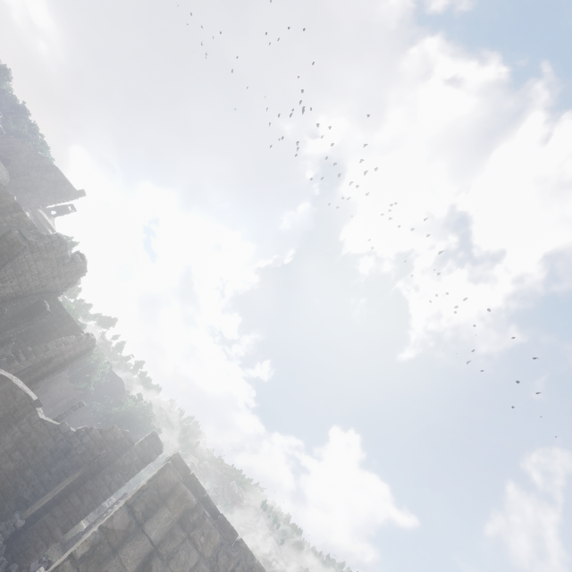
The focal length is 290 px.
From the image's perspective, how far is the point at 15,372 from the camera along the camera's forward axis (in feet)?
63.8

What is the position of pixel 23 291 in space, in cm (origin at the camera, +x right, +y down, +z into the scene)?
(-1248, 28, 1360)

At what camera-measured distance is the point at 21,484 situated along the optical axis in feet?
45.0

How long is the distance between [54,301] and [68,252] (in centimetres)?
1657

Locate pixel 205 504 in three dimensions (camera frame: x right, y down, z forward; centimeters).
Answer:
(-226, 611, 800)

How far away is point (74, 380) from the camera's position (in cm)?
4322

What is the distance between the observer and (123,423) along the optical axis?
41.2 m

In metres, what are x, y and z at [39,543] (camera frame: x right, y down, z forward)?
(-11.23, 11.76, 13.05)

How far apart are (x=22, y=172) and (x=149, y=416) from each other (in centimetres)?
4551

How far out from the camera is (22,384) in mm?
15633

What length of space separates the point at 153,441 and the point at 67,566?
11.2 metres

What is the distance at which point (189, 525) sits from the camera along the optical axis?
24.4ft

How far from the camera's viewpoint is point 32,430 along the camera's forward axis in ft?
48.2

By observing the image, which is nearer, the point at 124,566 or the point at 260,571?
the point at 124,566

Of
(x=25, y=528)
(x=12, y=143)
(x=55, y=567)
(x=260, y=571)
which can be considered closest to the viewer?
(x=55, y=567)

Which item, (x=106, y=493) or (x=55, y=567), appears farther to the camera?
(x=106, y=493)

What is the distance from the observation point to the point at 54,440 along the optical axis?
1491 cm

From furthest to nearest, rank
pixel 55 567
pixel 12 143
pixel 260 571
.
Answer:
pixel 12 143 > pixel 260 571 > pixel 55 567

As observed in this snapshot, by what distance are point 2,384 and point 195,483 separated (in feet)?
46.2

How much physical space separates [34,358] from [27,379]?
12.6ft

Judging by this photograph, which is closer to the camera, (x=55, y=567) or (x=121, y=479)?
(x=55, y=567)

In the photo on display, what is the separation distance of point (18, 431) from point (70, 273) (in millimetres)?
8334

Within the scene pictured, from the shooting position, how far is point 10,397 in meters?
14.8
